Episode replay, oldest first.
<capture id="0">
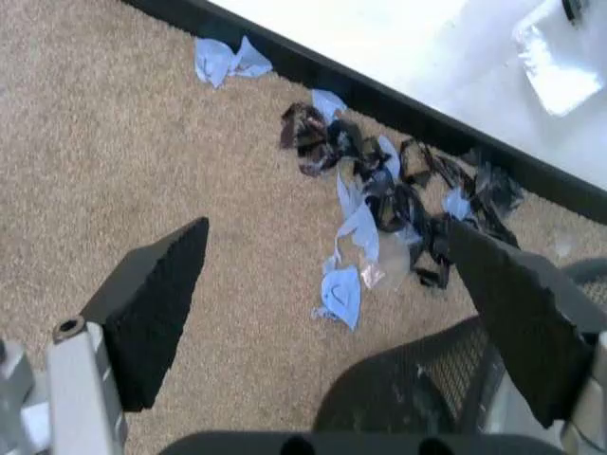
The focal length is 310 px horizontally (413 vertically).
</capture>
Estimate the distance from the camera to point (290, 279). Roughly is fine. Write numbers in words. Thirty-eight centimetres
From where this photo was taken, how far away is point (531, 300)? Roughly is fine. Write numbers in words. Eight centimetres
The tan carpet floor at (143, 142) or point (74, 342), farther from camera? The tan carpet floor at (143, 142)
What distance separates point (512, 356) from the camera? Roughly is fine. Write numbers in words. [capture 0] Nine centimetres
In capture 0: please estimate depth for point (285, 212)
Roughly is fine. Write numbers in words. Forty centimetres
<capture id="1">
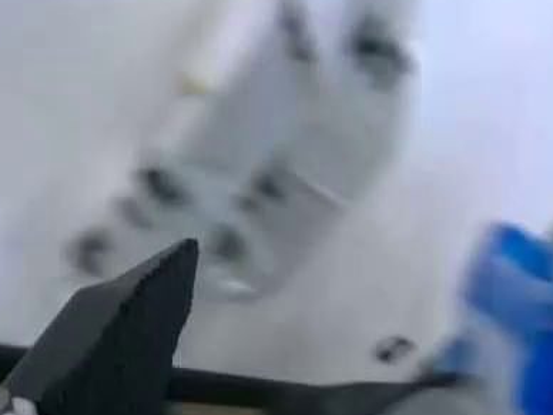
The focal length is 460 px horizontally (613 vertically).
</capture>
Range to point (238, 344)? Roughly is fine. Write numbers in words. Fifty-nine centimetres
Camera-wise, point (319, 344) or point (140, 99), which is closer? Point (140, 99)
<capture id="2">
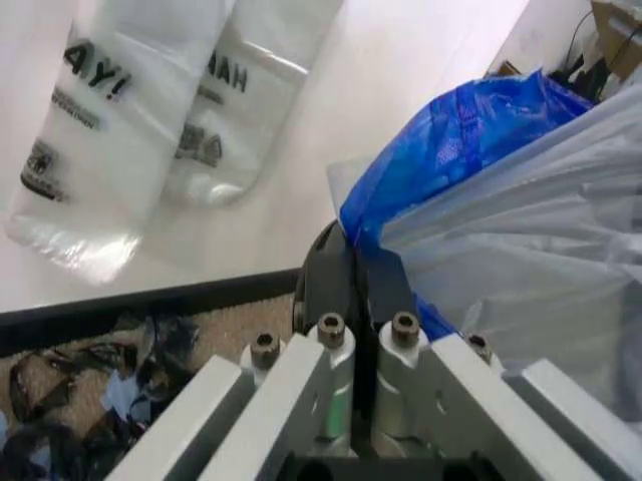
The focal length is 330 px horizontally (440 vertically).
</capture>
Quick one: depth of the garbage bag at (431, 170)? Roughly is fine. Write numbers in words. Thirteen centimetres
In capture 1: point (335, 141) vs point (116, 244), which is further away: Point (335, 141)
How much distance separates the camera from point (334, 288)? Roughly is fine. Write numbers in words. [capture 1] Fifty-eight centimetres
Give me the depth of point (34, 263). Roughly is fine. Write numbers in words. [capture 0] Thirty-two centimetres
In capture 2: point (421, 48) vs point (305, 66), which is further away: Point (421, 48)
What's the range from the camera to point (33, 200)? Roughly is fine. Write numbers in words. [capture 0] Thirty-three centimetres
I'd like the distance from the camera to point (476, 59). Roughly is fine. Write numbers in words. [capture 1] Forty-two centimetres
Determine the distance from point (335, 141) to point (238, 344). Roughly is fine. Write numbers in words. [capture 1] Twenty-seven centimetres
